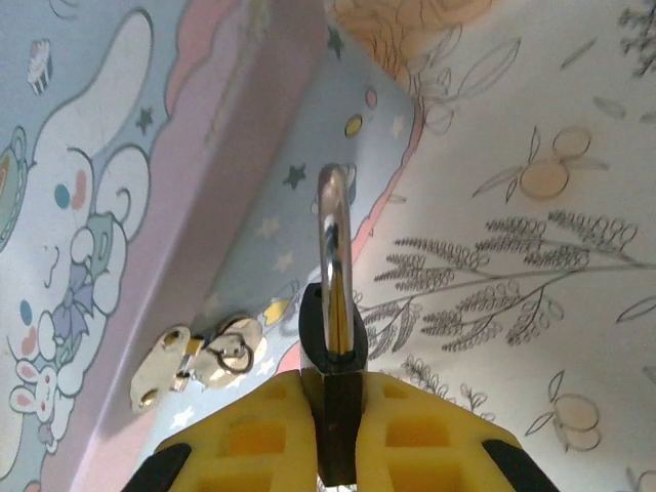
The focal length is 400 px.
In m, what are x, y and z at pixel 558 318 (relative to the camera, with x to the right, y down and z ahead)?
(0.059, 0.019, 0.103)

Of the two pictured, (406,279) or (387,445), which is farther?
(406,279)

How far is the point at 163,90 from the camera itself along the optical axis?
0.248 feet

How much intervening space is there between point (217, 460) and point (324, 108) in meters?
0.069

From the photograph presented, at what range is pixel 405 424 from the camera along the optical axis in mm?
71

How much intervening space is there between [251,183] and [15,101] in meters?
0.085

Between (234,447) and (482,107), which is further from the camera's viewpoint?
(482,107)

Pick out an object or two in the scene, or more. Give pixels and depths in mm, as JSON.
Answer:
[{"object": "silvery shackle", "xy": [333, 226], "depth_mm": 70}, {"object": "padlock", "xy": [330, 343], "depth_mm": 77}]

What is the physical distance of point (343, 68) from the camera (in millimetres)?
85

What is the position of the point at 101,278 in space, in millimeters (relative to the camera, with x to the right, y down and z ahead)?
(-48, 7, 84)

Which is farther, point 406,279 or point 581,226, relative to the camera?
point 406,279

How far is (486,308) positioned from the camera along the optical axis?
0.369 feet

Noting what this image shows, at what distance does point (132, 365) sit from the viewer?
8.0cm

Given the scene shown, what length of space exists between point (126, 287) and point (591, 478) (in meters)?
0.116

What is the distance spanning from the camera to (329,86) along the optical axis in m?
0.083

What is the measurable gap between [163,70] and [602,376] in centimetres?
12.0

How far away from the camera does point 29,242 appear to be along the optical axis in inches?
4.10

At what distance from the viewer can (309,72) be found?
0.251 feet
